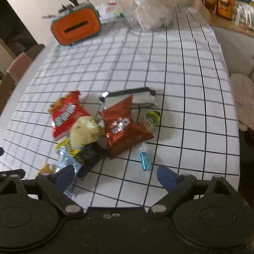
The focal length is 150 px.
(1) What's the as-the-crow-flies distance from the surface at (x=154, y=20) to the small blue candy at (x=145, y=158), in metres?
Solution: I'd say 0.462 m.
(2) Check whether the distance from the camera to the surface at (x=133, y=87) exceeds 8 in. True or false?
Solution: true
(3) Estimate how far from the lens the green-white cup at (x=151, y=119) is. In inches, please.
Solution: Somewhere near 10.8 in.
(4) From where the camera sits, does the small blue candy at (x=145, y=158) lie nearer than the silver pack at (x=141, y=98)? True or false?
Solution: true
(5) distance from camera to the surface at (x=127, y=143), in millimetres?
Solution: 261 mm, roughly.
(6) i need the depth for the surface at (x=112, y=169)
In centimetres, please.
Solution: 26.5 cm from the camera.
